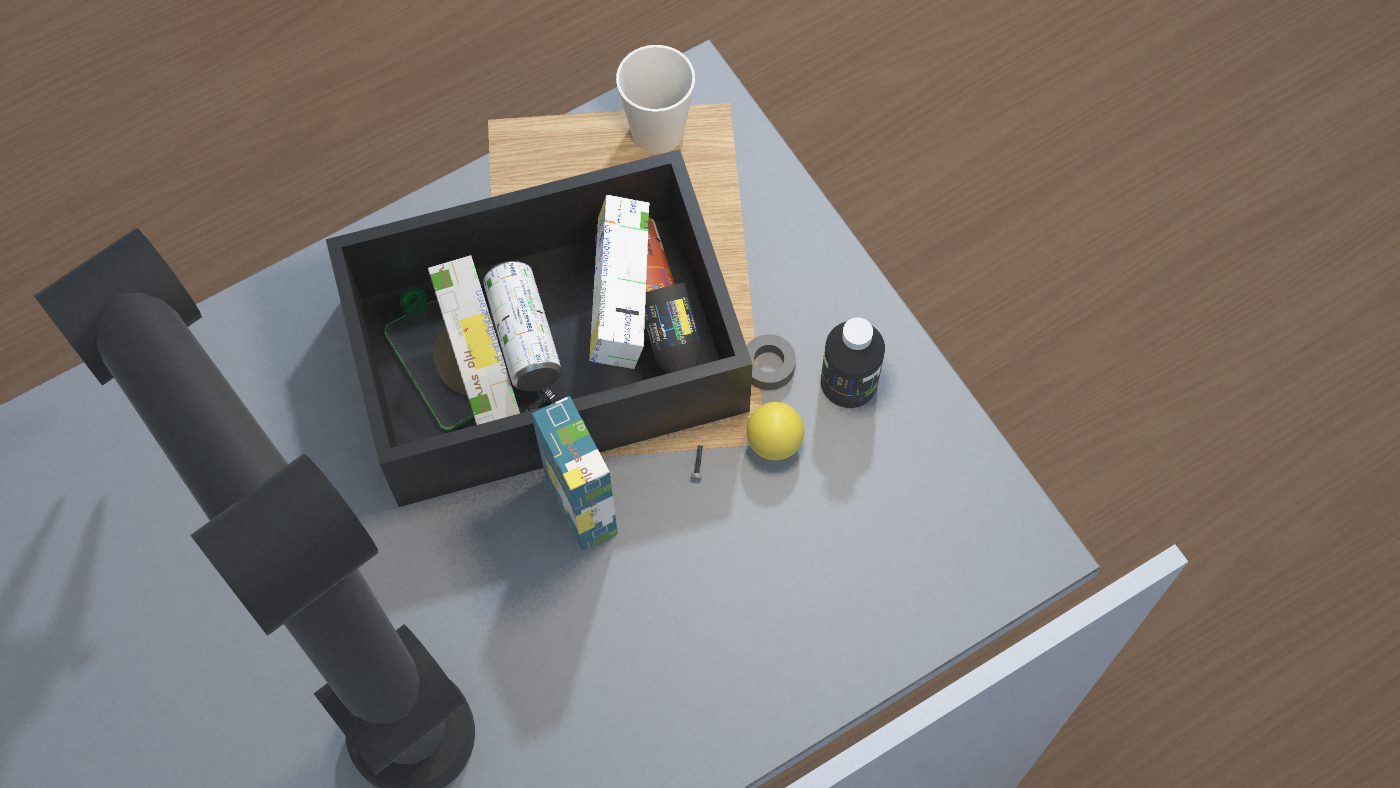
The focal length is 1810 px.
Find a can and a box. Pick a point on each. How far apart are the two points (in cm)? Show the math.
Can: at (522, 326), depth ~ 185.8 cm
Box: at (473, 340), depth ~ 185.4 cm
Difference in the image plane ~ 5.2 cm
Depth difference = 185.8 - 185.4 = 0.4 cm
Total distance = sqrt(difference in the image plane**2 + depth difference**2) = sqrt(5.2**2 + 0.4**2) = 5.2 cm
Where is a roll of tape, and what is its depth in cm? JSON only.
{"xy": [778, 349], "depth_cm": 192.4}
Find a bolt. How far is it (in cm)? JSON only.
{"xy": [543, 399], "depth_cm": 190.1}
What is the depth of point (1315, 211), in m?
3.058
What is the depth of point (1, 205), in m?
3.070
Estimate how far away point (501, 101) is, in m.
3.151
